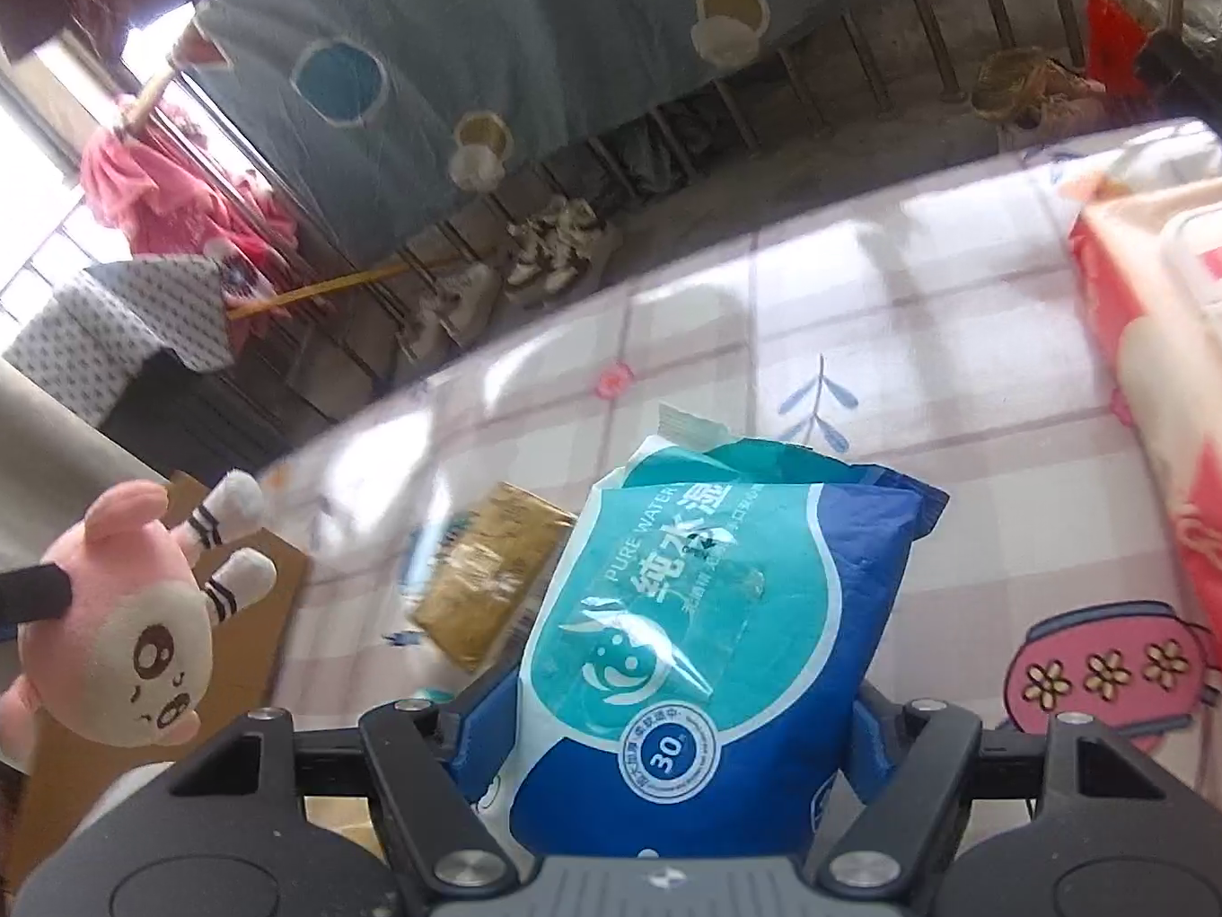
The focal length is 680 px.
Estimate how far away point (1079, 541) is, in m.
0.186
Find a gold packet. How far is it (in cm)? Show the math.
Location: (487, 587)
Endpoints: (437, 648), (539, 497)
Span in the image = √((539 − 437)² + (648 − 497)²) = 182 px
Actual span ≈ 7.0 cm
Distance = focal length × actual span / span in the image = 680 × 7.0 / 182 = 26.2 cm
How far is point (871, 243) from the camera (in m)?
0.312
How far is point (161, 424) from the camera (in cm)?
102.5
